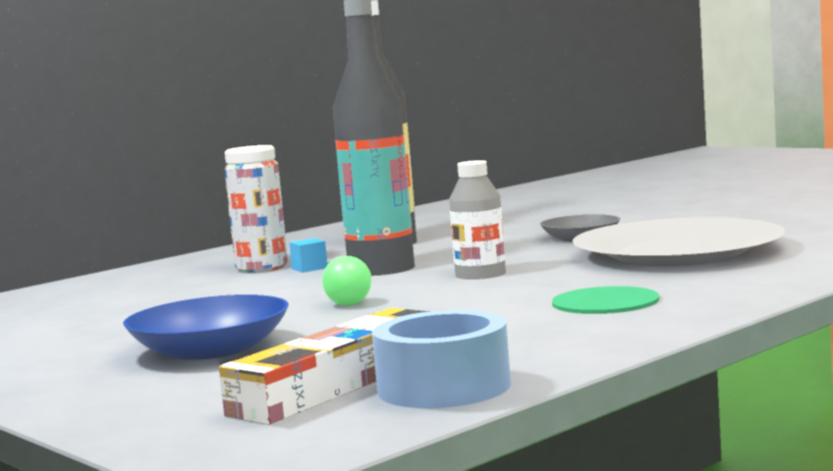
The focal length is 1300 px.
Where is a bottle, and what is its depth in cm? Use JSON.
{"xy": [371, 154], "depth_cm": 141.4}
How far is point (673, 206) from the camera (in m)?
1.74
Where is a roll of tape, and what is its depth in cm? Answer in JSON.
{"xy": [441, 359], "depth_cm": 92.2}
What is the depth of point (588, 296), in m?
1.22
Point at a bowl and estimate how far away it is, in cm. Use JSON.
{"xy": [577, 221], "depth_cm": 159.8}
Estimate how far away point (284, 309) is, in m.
1.14
